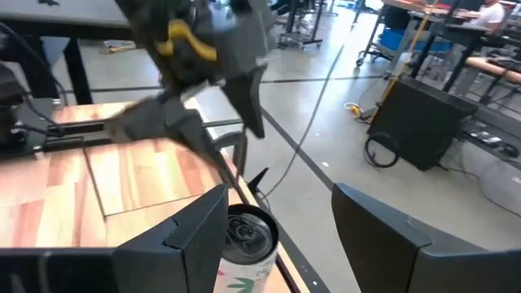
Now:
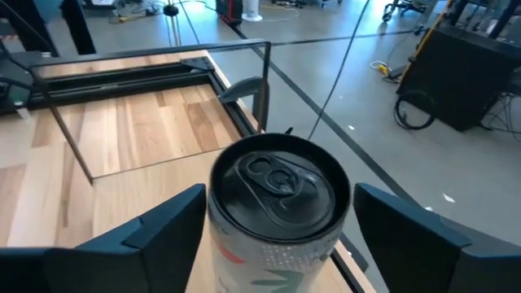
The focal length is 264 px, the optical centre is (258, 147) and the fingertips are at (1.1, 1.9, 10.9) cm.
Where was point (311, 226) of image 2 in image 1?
[259, 255]
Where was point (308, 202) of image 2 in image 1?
[258, 242]
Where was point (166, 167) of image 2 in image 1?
[164, 209]
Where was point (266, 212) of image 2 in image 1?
[236, 248]
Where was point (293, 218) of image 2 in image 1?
[249, 251]
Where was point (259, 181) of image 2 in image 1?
[233, 232]
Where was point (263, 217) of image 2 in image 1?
[236, 252]
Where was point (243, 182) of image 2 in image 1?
[226, 232]
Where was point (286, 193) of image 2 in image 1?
[246, 239]
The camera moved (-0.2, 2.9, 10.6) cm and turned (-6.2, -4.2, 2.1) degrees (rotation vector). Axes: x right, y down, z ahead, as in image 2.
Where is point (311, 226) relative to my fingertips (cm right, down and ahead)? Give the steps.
Match in image 1: (259, 255)
Lens distortion: small
Corrected for the turn = (259, 255) rotated by (6.2, 4.2, -2.1) degrees = (281, 223)
Shift in x = 281 - 311 = -30 px
Pixels from centre = 281 - 258 = 23 px
Depth = (focal length · move right - pixels from centre · move ahead) / shift = (264 · (-0.2) - 23 · 10.6) / (-30) = (-52.8 - 243.8) / (-30) = -296.6 / (-30) = 9.9 cm
Right of the camera = (x - centre x) · depth / focal length = (311 - 258) · 9.9 / 264 = 2.0 cm
Down from the camera = (y - centre y) · depth / focal length = (226 - 147) · 9.9 / 264 = 3.0 cm
Offset = (right, down, depth) - fingertips = (2.0, 3.0, 9.9) - (1.1, 1.9, 10.9) = (0.9, 1.1, -1.0) cm
Between the fingers? yes
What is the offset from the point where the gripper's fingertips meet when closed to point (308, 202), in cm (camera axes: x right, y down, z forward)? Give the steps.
Match in image 1: (258, 242)
Lens distortion: small
Corrected for the turn = (258, 242) rotated by (6.2, 4.2, -2.1) degrees = (280, 211)
Shift in x = 280 - 308 = -28 px
Pixels from centre = 280 - 258 = 22 px
Depth = (focal length · move right - pixels from centre · move ahead) / shift = (264 · (-0.2) - 22 · 10.6) / (-28) = (-52.8 - 233.2) / (-28) = -286 / (-28) = 10.2 cm
Right of the camera = (x - centre x) · depth / focal length = (308 - 258) · 10.2 / 264 = 1.9 cm
Down from the camera = (y - centre y) · depth / focal length = (202 - 147) · 10.2 / 264 = 2.1 cm
Offset = (right, down, depth) - fingertips = (1.9, 2.1, 10.2) - (1.1, 1.9, 10.9) = (0.8, 0.2, -0.7) cm
Between the fingers? yes
